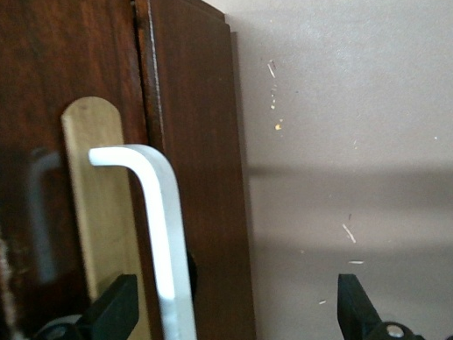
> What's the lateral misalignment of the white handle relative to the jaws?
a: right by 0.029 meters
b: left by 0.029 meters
b
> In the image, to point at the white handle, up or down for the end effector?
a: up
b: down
a
